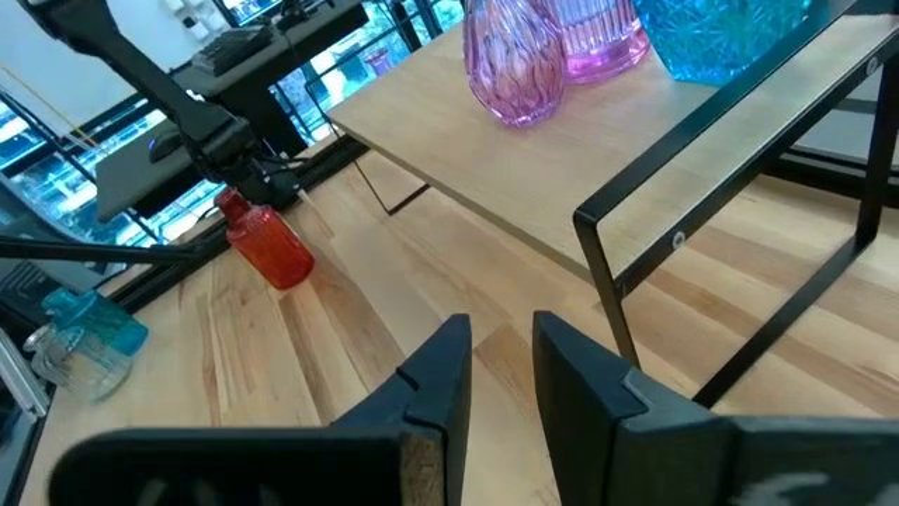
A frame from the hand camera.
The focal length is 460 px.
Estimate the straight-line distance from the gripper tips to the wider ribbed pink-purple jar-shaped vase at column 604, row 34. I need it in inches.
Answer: roughly 9 inches
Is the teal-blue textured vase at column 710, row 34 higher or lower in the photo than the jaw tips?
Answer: The teal-blue textured vase at column 710, row 34 is higher in the photo.
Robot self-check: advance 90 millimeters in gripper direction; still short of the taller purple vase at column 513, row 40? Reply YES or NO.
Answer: YES
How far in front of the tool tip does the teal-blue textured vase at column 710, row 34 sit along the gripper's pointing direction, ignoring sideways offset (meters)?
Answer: Roughly 0.14 meters ahead of the tips.
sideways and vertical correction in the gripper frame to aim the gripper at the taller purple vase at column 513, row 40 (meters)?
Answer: Move the gripper 0.02 meters to the right and 0.08 meters up.
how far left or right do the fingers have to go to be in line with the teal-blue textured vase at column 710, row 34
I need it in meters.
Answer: It comes to 0.11 meters to the right.
